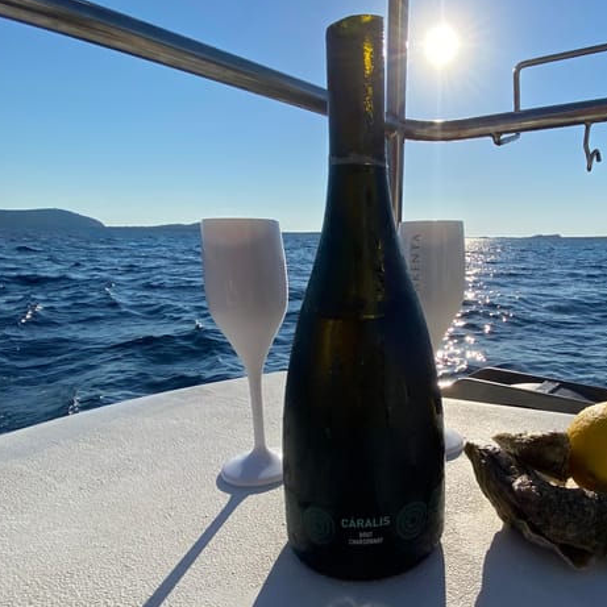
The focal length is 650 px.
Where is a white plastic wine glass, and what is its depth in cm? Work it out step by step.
Pixel: (248, 320)
Opposite edges: (240, 217), (258, 486)
Span in pixels = sqrt((258 - 240)^2 + (486 - 217)^2) = 270 px
Physical span: about 18.4 cm
Distance = focal length * physical span / span in pixels = 650 * 18.4 / 270 = 44.3 cm
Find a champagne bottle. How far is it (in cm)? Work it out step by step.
Pixel: (361, 356)
Opposite edges: (353, 16), (365, 577)
Span in pixels = sqrt((365 - 353)^2 + (577 - 16)^2) = 561 px
Physical span: about 30.9 cm
Distance = focal length * physical span / span in pixels = 650 * 30.9 / 561 = 35.8 cm
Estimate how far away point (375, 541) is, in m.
0.35
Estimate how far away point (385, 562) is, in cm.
35.7
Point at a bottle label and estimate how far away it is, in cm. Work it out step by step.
Pixel: (365, 526)
Opposite edges: (304, 529), (428, 519)
Span in pixels = sqrt((428 - 304)^2 + (529 - 519)^2) = 124 px
Physical span: about 6.7 cm
Distance = focal length * physical span / span in pixels = 650 * 6.7 / 124 = 35.1 cm
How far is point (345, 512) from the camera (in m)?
0.35
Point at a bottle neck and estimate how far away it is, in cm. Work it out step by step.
Pixel: (356, 92)
Opposite edges: (356, 16), (357, 163)
Span in pixels = sqrt((357 - 356)^2 + (163 - 16)^2) = 147 px
Physical span: about 7.4 cm
Distance = focal length * physical span / span in pixels = 650 * 7.4 / 147 = 32.7 cm
